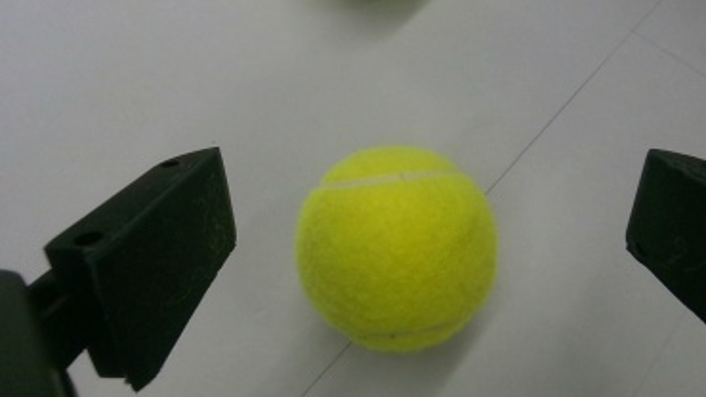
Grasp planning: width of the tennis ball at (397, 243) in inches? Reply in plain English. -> About 2.3 in, judging by the image.
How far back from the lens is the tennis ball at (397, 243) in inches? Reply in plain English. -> Looks like 4.2 in.
